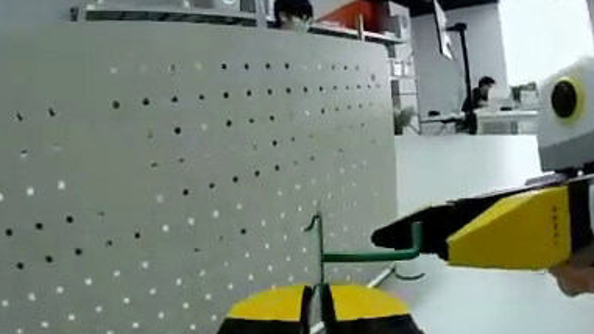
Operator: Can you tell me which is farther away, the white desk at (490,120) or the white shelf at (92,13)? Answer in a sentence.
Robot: The white desk sits farther back.
